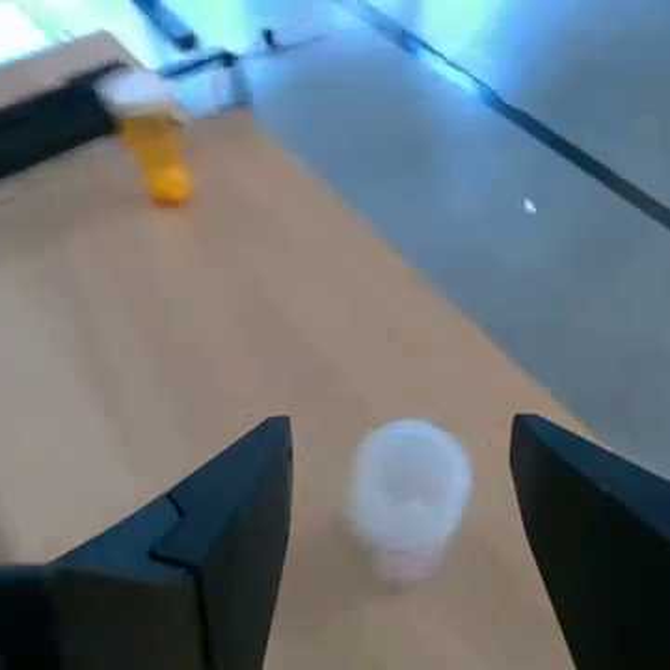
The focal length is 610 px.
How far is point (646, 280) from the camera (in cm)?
148.5
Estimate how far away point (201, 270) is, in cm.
27.7
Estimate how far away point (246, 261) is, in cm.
28.1
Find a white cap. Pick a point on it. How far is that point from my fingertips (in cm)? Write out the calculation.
Where the fingertips would meet: pixel (413, 438), depth: about 10.9 cm
White cap: pixel (133, 92), depth: about 25.3 cm
Ahead = object depth - fingertip depth = 25.3 - 10.9 = 14.4 cm
Right of the fingertips: about -10.4 cm
Down from the fingertips: about -12.1 cm
Distance = sqrt(ahead^2 + right^2 + down^2) = sqrt(14.4^2 + (-10.4)^2 + (-12.1)^2) = 21.5 cm
